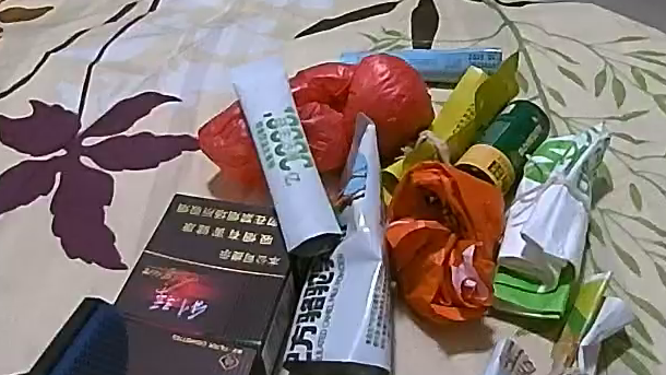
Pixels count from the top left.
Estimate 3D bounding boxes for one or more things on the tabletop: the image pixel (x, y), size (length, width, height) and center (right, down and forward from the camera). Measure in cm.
- orange plastic wrapper: [444, 230], [4.1, 3.8, 3.7], [3.7, 2.4, 22.6] cm

